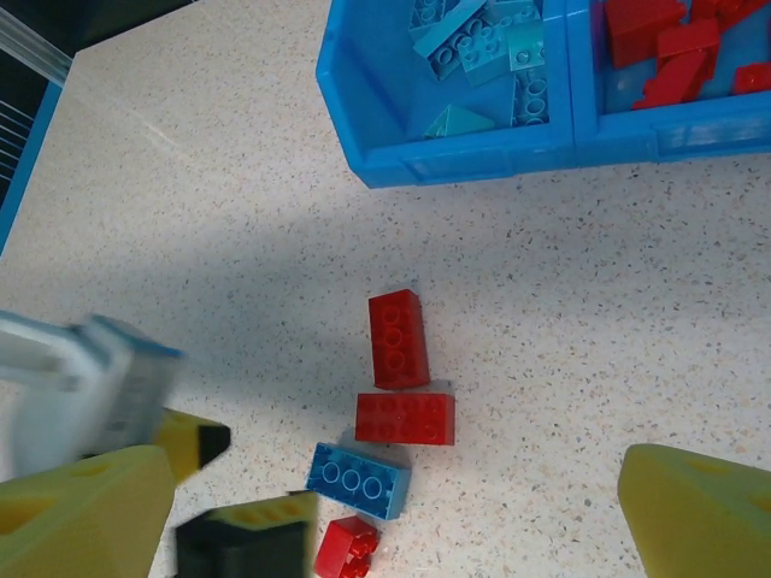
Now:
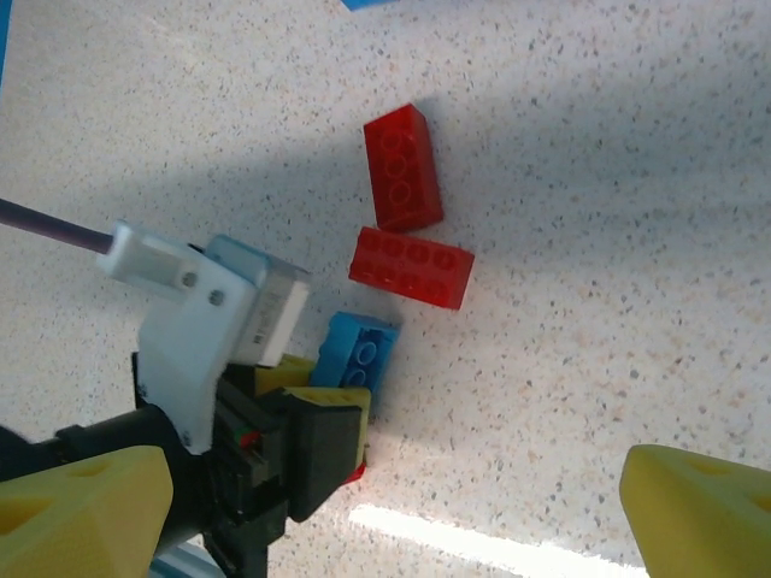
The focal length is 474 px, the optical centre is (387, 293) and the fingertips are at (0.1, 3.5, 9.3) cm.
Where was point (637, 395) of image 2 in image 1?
[590, 520]
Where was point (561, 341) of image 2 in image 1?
[531, 471]
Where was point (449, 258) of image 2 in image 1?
[438, 403]
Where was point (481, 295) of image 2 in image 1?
[466, 427]
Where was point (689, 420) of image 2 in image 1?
[630, 544]
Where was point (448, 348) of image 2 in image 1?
[438, 470]
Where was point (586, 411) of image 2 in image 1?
[550, 532]
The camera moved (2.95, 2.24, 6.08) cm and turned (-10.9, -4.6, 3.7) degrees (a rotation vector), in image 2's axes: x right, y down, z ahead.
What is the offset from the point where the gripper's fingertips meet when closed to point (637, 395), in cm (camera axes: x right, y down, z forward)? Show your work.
In image 1: (590, 520)
Lens distortion: small, but there's too little parallax to triangulate reliably
Depth: about 20.5 cm
Right of the camera: about 11.0 cm
Down from the camera: about 4.5 cm
From the fingertips = (right, down, depth) - fingertips = (11.0, 4.5, 20.5) - (0.1, 3.5, 9.3) = (10.9, 1.0, 11.2) cm
Would the fingertips close on that exact spot? no
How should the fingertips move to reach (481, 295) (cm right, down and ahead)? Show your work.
In image 1: (466, 427)
Lens distortion: small
Corrected for the turn = (466, 427) rotated by (10.9, 4.6, -3.7) degrees = (508, 329)
Parallax in y = 329 - 295 = 34 px
Pixels from centre = 329 - 293 = 36 px
Depth = (focal length * move down - pixels from centre * move ahead) / parallax = (474 * 2.24 - 36 * 6.08) / 34 = (1061.76 - 218.88) / 34 = 842.88 / 34 = 24.8 cm
Right of the camera = (x - centre x) * depth / focal length = (481 - 387) * 24.8 / 474 = 4.9 cm
Down from the camera = (y - centre y) * depth / focal length = (295 - 293) * 24.8 / 474 = 0.1 cm
From the fingertips = (right, down, depth) - fingertips = (4.9, 0.1, 24.8) - (0.1, 3.5, 9.3) = (4.8, -3.4, 15.5) cm
Would the fingertips close on that exact spot? no
